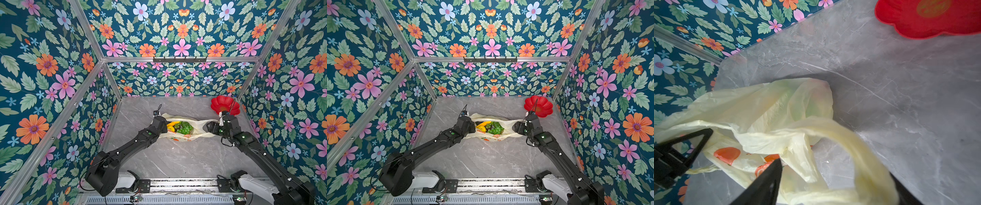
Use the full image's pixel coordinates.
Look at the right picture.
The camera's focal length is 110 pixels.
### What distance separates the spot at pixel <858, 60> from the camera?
~31cm

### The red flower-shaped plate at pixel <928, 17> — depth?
~27cm

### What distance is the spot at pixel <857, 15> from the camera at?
~36cm

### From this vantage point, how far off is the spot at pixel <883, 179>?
~7cm

